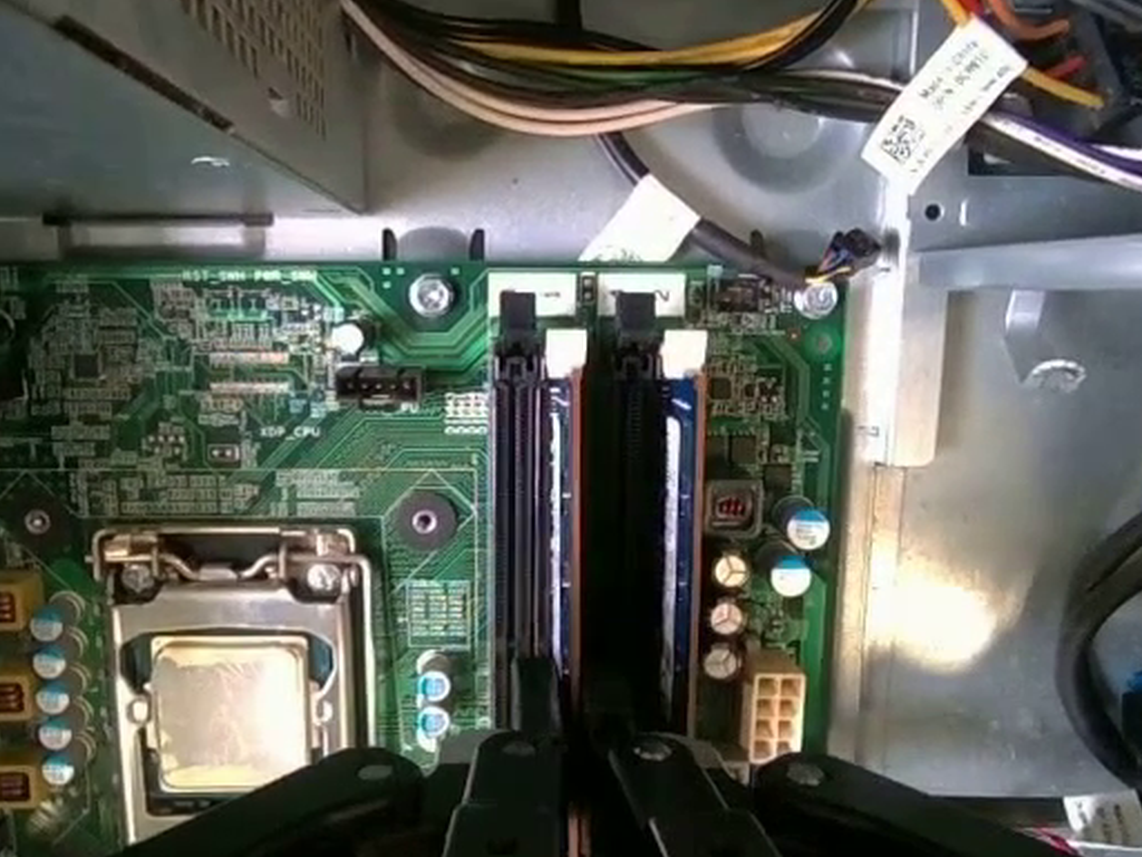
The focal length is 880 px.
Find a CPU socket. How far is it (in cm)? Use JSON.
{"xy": [242, 630], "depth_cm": 17.0}
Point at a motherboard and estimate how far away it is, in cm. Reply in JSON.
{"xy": [148, 536], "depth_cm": 16.8}
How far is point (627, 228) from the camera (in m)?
0.166
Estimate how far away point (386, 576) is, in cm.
17.2
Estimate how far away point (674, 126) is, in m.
0.169
